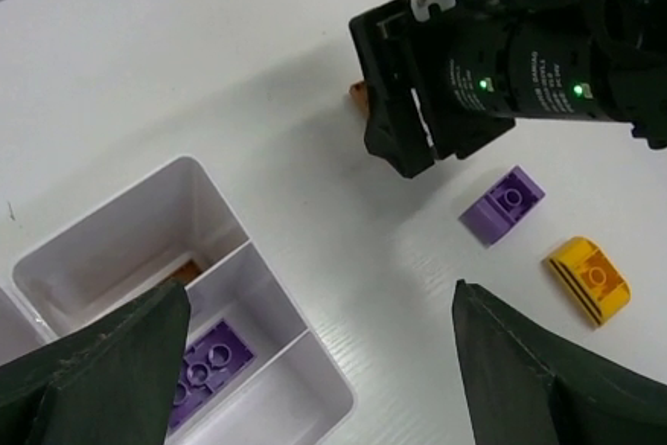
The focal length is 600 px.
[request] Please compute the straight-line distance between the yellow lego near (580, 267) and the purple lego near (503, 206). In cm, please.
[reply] Best guess: 7.2 centimetres.
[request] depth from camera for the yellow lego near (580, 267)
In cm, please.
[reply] Around 43.7 centimetres.
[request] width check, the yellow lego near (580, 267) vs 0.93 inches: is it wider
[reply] Yes.
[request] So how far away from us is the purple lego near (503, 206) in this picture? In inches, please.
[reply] I'd estimate 17.4 inches.
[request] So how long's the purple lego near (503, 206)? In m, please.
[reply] 0.060 metres end to end.
